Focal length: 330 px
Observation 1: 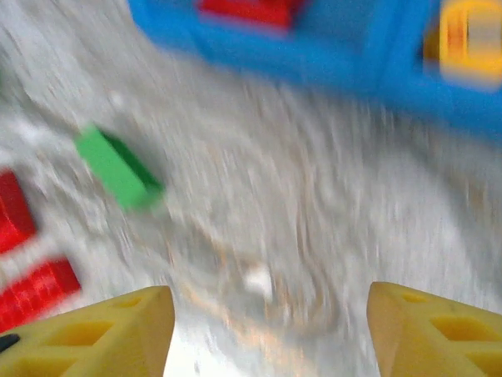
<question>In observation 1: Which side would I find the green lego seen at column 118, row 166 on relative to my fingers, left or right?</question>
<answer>Left, that's it.</answer>
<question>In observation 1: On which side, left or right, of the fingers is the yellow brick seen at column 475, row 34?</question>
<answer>Right, no doubt.</answer>
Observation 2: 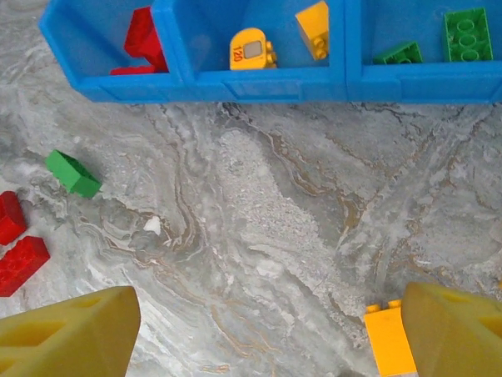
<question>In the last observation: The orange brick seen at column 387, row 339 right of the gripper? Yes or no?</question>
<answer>yes</answer>
